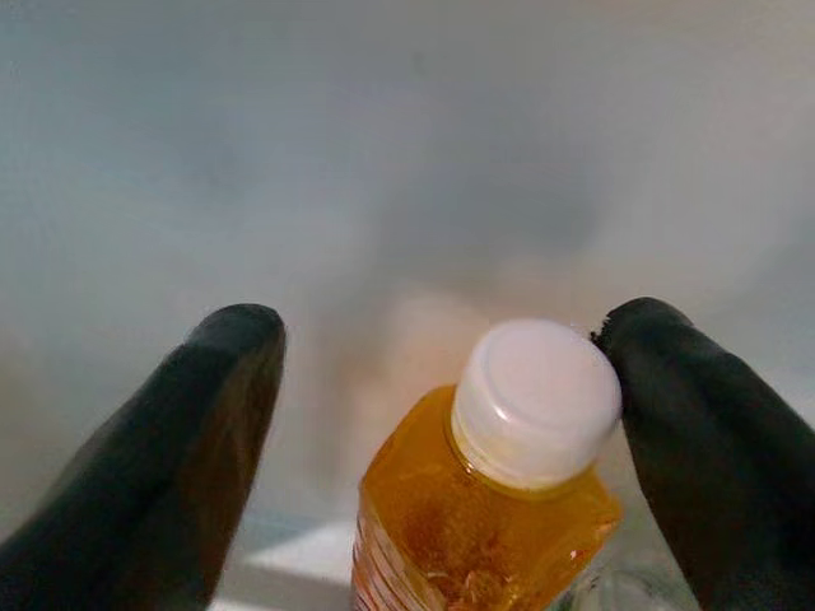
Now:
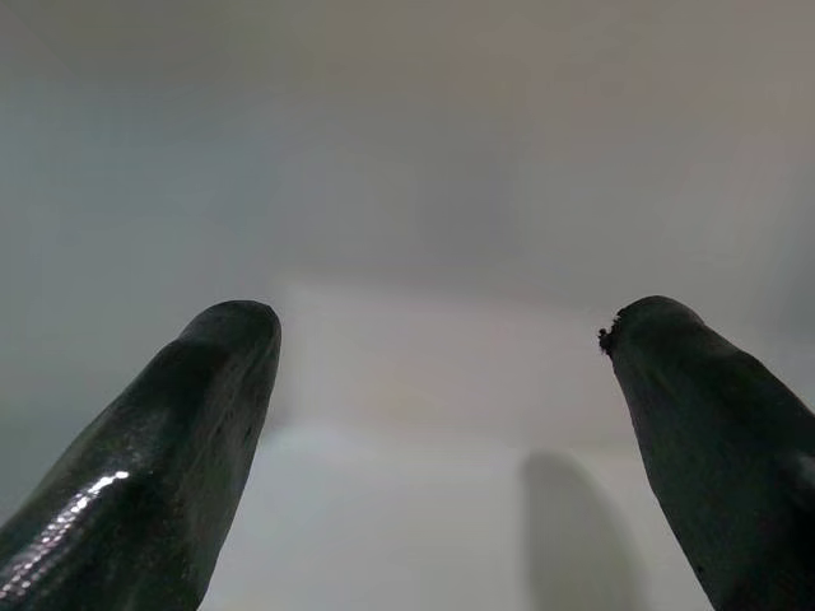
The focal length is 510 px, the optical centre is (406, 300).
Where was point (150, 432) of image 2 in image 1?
on the gripper
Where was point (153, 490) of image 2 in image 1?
on the gripper
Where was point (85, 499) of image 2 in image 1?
moved
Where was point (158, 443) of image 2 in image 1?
on the gripper
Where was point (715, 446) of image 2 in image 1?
on the gripper
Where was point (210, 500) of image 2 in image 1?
on the gripper
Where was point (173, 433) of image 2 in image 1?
on the gripper
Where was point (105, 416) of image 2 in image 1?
on the gripper
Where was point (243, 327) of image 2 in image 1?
on the gripper
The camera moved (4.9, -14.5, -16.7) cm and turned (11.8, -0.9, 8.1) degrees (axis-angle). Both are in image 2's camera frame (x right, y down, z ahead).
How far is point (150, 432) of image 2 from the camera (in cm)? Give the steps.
Match in image 1: it moves with the camera, so can't triangulate
Depth by eye ≈ 5.9 cm
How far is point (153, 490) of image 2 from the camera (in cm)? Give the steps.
Match in image 1: it moves with the camera, so can't triangulate
Depth by eye ≈ 5.6 cm
